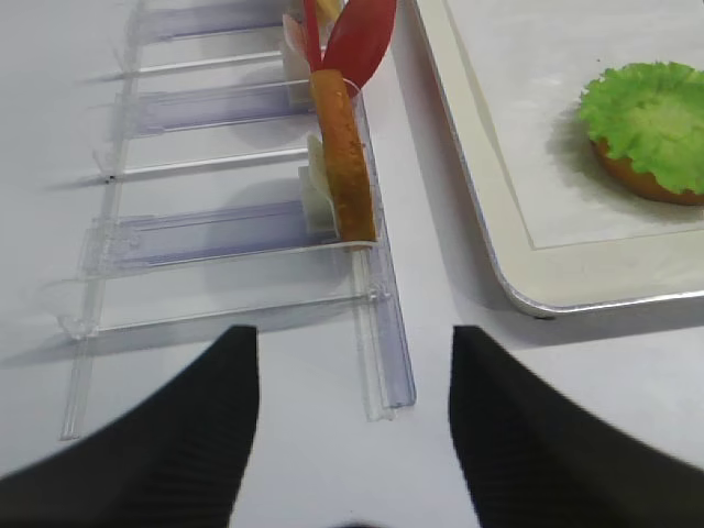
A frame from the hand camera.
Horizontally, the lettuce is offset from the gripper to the right.
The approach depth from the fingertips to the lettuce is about 25.5 cm.
